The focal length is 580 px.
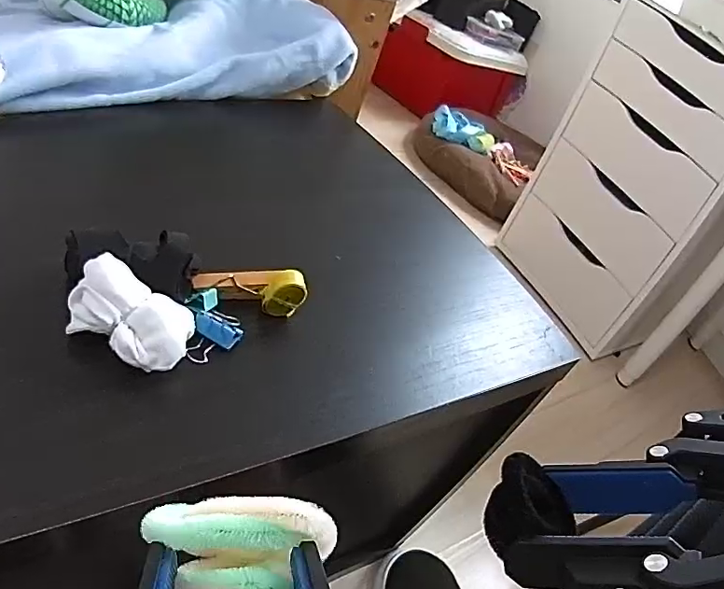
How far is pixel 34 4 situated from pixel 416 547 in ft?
2.94

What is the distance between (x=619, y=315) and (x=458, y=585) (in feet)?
2.26

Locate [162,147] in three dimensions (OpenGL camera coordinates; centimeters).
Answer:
(-15.9, 12.9, -45.3)

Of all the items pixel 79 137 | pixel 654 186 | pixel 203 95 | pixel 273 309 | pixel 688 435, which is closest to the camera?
pixel 688 435

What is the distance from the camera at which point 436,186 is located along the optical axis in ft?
4.72

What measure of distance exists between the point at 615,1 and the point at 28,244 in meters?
1.79

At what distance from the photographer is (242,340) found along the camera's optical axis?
1.048 feet

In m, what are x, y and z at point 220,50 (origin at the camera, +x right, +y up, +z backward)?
(-0.133, 0.264, -0.561)

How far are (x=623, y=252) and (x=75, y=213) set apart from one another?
39.45 inches

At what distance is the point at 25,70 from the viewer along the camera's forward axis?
1.423 ft

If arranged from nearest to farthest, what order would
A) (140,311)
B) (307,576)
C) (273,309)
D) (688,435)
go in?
(307,576) < (688,435) < (140,311) < (273,309)

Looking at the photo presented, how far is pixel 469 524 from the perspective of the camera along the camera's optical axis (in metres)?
0.75

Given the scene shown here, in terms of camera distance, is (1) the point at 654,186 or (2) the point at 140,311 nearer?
(2) the point at 140,311

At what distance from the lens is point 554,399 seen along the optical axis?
1018mm

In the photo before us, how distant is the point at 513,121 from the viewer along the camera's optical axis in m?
1.85

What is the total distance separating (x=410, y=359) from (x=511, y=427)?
7.05 inches

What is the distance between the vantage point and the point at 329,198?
1.535ft

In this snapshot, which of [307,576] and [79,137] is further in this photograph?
[79,137]

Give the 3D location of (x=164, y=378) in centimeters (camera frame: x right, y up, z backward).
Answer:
(-10.1, -4.2, -28.2)

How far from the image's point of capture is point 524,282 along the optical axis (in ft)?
4.13

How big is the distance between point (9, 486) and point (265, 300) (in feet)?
0.58

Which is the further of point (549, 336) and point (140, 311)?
point (549, 336)

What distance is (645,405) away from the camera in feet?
3.71
